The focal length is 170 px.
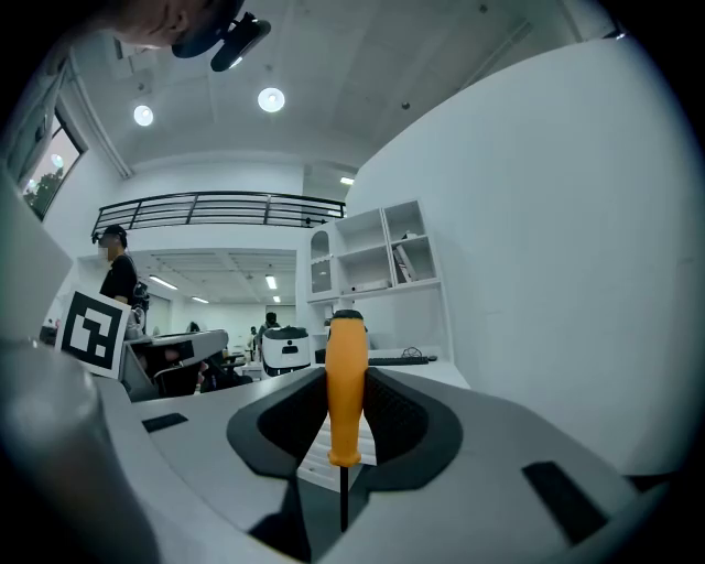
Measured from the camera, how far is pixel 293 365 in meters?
1.566

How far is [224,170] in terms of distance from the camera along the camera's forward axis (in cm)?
268.8

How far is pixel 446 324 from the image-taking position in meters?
0.923

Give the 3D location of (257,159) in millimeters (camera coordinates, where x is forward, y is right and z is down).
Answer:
(3036, -2169, -2960)

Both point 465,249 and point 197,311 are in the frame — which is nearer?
point 465,249

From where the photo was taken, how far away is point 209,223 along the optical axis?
231.3cm

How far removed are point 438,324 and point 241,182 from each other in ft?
13.729

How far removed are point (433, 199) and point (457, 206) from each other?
271 millimetres

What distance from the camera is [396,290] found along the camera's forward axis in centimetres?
110.5

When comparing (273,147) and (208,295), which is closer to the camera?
(273,147)

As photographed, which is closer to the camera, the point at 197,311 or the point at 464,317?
the point at 464,317

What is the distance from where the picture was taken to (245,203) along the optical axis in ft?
8.717

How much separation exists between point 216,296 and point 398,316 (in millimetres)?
6049

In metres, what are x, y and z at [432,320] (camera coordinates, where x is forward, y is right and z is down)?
(1.300, 0.688, 0.287)

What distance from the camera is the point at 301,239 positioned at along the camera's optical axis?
2747 mm

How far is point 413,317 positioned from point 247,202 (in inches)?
132.68

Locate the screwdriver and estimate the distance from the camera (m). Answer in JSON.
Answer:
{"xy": [346, 386], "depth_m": 0.095}

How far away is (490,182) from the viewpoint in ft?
2.592
